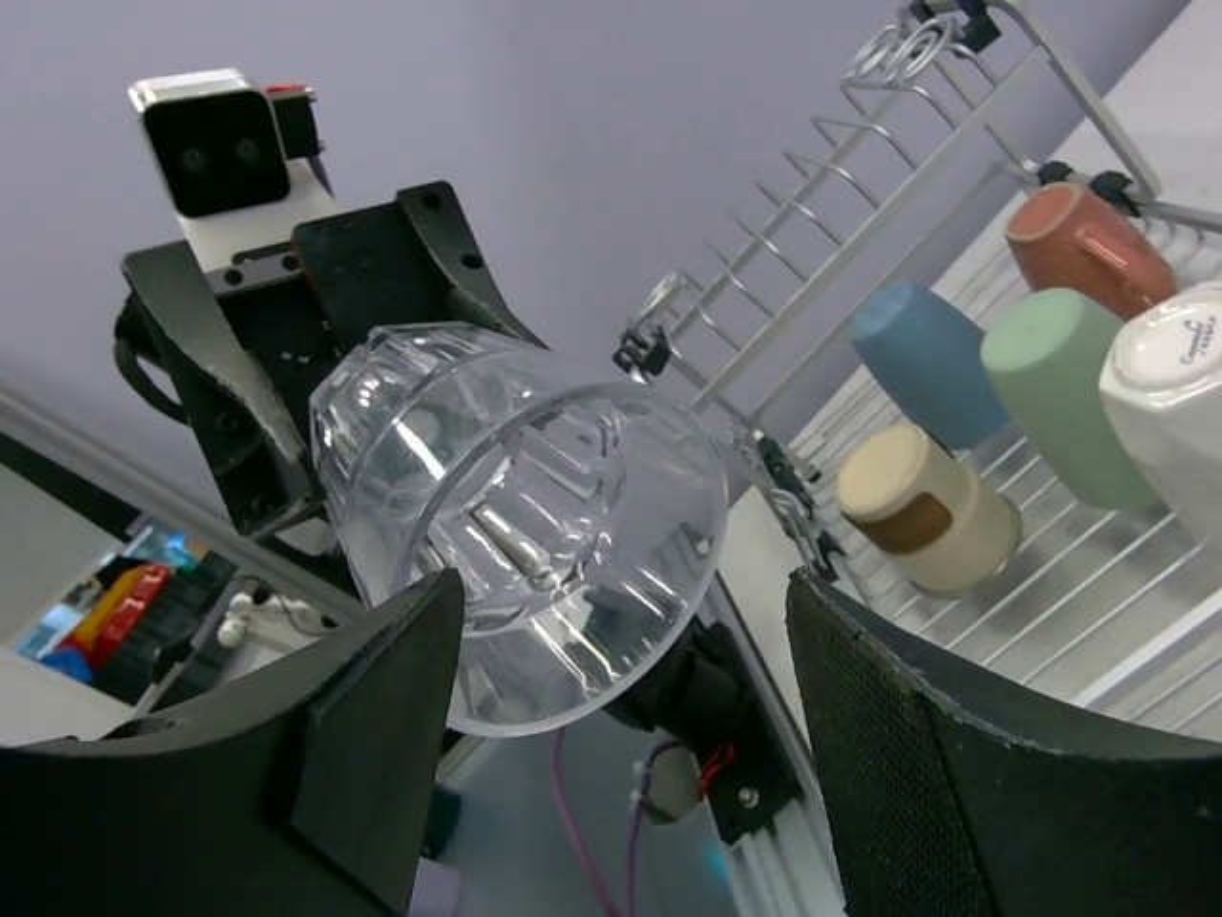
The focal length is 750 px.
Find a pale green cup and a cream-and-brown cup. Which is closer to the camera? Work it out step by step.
Pale green cup: at (1045, 352), depth ≈ 34.5 cm
Cream-and-brown cup: at (948, 530), depth ≈ 41.1 cm
Compare the depths: 34.5 < 41.1
Answer: pale green cup
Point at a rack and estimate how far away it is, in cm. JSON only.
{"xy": [1100, 619], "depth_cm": 40.8}
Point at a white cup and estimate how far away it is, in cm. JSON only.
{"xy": [1159, 381], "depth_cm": 27.6}
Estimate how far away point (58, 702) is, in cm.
238.9
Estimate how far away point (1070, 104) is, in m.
0.738
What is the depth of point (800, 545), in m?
0.526
